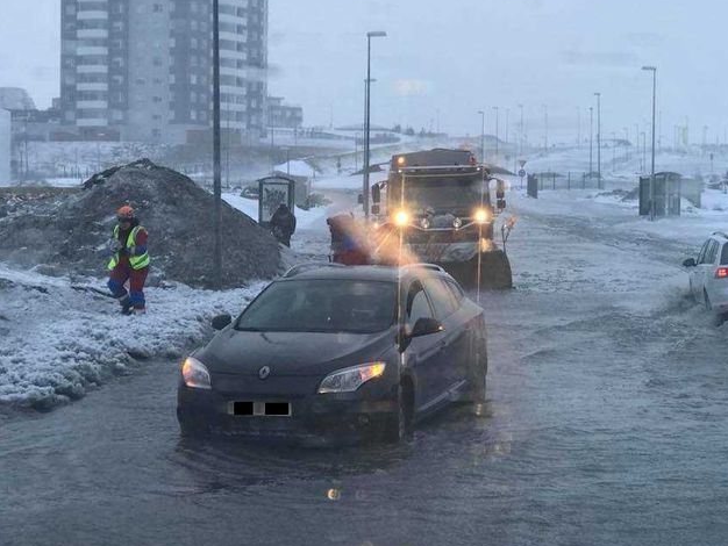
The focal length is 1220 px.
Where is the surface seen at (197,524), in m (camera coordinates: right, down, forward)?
(-0.95, 1.44, 7.00)

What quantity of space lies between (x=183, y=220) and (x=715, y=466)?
1903cm

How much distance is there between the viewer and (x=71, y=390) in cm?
1169

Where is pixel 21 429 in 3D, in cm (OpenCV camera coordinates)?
(-281, 128, 1003)

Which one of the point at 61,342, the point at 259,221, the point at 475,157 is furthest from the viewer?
the point at 259,221

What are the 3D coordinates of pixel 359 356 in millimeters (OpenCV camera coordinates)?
(-30, 619, 9117)

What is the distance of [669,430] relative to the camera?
1007 centimetres

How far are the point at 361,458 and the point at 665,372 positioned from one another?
5.82 m

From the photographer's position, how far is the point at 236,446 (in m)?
9.14

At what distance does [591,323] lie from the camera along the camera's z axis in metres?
18.8

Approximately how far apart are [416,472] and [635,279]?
19727 millimetres

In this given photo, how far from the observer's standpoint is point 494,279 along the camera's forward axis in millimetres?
25674

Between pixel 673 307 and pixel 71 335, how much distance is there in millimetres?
10587

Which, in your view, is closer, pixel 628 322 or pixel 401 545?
pixel 401 545

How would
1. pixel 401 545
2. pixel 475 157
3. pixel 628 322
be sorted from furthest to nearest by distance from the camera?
pixel 475 157
pixel 628 322
pixel 401 545

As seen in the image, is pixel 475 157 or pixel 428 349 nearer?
pixel 428 349

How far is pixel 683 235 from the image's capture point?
49.2 meters

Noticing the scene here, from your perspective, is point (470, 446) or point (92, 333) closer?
point (470, 446)

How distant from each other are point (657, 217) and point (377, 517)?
5885 cm

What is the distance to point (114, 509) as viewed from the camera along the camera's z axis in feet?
24.2

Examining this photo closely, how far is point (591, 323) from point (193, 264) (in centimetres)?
885

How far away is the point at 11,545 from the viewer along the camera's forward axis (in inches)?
258

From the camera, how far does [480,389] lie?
11.7 m
